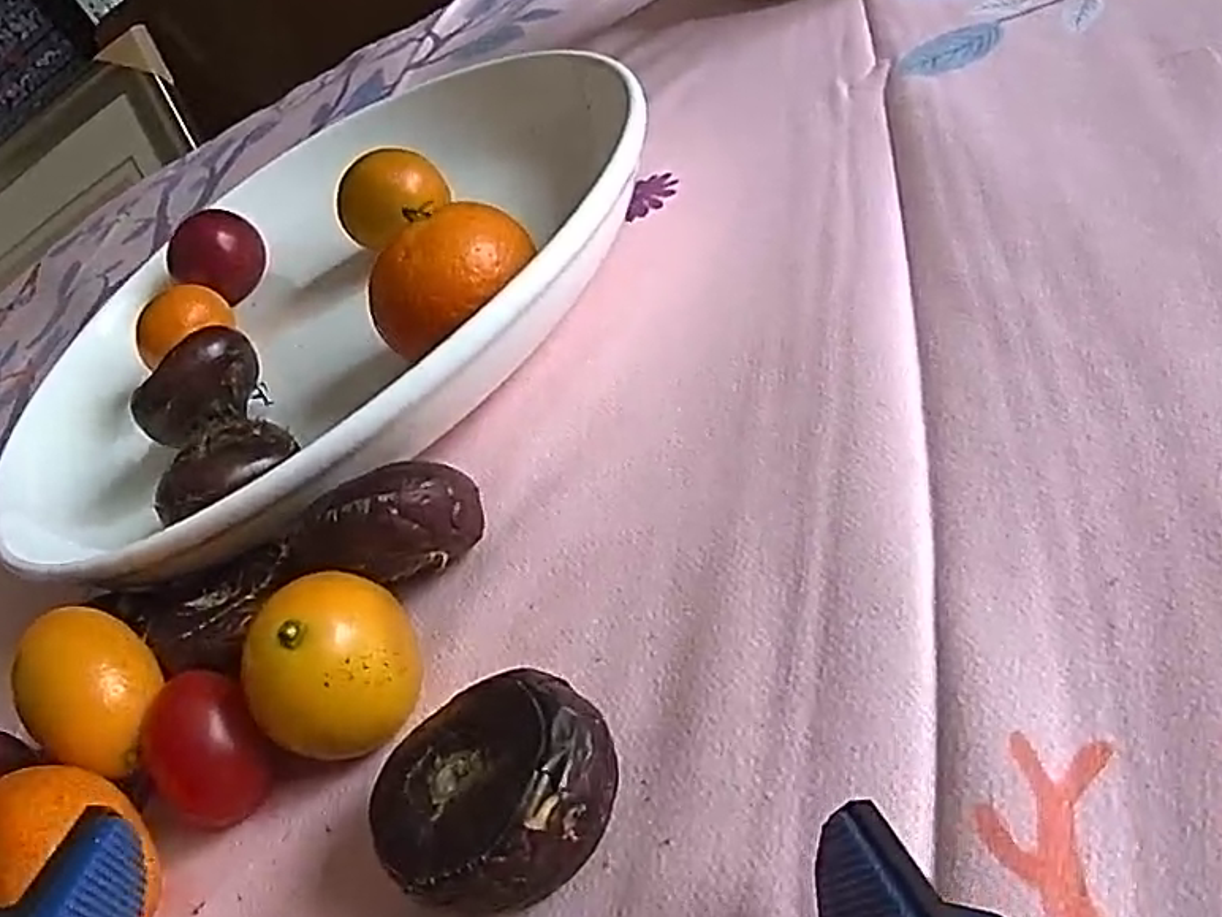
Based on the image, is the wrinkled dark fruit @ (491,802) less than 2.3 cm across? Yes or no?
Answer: No.
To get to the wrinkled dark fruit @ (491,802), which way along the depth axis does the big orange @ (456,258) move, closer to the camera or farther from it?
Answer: Closer.
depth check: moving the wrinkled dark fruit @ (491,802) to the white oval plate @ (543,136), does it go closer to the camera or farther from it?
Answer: Farther.
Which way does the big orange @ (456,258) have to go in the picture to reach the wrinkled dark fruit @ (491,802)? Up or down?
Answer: Down.
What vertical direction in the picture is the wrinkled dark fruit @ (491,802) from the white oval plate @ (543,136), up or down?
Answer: Down.
